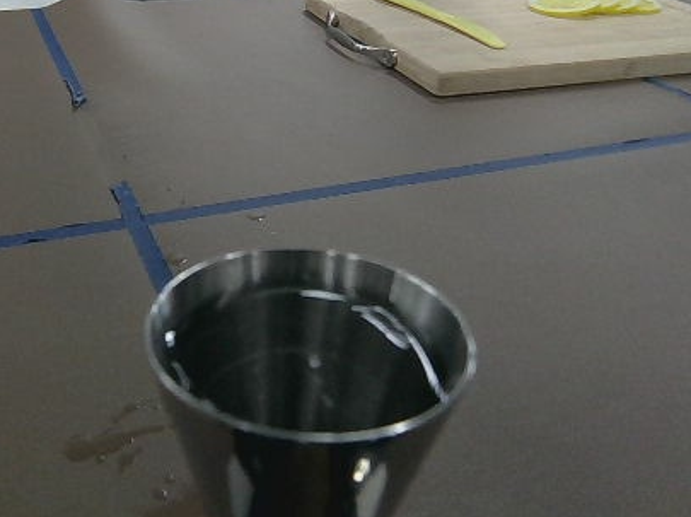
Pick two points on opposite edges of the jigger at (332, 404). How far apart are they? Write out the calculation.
Actual size ≈ 5.8 cm
Endpoints: (164, 404), (452, 404)
Size in the image = 452 - 164 = 288 px
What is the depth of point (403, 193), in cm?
41.1
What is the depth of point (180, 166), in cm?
43.6
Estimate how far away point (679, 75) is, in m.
0.586
